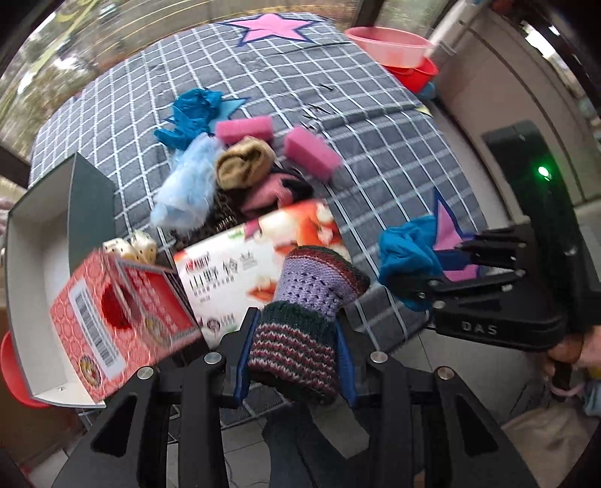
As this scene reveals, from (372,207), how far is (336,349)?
0.766 feet

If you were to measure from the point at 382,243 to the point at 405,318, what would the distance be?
5.59 inches

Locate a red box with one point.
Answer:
(116, 322)

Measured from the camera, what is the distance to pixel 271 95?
29.8cm

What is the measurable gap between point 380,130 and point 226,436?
1116mm

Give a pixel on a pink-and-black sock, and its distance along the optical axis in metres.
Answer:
(274, 191), 0.222 metres

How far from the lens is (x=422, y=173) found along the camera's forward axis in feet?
1.002

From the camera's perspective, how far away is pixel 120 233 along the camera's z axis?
24.6 cm

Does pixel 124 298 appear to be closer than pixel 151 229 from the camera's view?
Yes

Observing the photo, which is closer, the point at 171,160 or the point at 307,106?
the point at 171,160

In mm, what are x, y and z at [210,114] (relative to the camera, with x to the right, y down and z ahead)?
(-124, -209, 277)

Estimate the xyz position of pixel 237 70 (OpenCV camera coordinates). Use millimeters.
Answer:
(-101, -328, 299)

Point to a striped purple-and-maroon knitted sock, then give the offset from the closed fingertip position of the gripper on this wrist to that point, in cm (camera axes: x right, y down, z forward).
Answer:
(300, 311), offset (0.3, -1.1, -3.3)

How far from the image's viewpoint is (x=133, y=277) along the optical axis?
13.0cm

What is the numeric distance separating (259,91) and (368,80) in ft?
0.679

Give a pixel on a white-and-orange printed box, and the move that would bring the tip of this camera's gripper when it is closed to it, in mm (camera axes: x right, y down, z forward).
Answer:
[255, 255], offset (-33, -35, 67)

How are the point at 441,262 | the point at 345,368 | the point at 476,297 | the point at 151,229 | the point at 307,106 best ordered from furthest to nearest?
the point at 307,106
the point at 151,229
the point at 441,262
the point at 476,297
the point at 345,368

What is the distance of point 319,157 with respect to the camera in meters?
0.240

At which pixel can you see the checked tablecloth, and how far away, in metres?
(375, 158), 0.300 metres

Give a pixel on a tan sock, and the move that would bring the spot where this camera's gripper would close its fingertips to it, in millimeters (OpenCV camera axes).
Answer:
(244, 165), offset (-50, -126, 84)

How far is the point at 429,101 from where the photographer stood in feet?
3.407

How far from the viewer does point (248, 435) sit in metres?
0.727

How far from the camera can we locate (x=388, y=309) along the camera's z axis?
262mm
